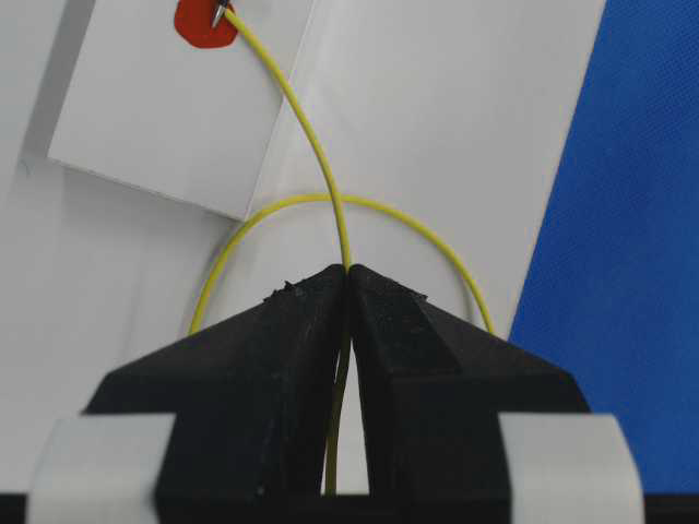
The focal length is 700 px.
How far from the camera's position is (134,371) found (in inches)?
3.08

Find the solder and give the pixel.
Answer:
(303, 119)

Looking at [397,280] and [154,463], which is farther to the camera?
[397,280]

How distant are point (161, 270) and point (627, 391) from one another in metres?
0.16

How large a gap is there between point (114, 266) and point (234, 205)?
0.140ft

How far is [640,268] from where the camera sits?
0.760 ft

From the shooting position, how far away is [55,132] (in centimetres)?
18.4

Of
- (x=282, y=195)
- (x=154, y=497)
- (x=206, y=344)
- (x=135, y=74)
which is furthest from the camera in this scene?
(x=282, y=195)

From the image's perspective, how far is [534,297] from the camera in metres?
0.23

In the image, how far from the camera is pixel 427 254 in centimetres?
21.5

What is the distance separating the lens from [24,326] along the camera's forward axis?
0.20 m

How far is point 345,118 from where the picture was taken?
0.693 ft

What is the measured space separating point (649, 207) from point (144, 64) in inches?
6.55

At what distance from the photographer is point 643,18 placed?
230 millimetres

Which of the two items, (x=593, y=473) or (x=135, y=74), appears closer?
(x=593, y=473)

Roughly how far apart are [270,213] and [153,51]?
0.06 metres

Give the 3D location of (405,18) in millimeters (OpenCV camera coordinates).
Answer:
(21, -73, 213)

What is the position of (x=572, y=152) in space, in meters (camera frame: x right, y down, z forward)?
(0.078, -0.035, 0.229)
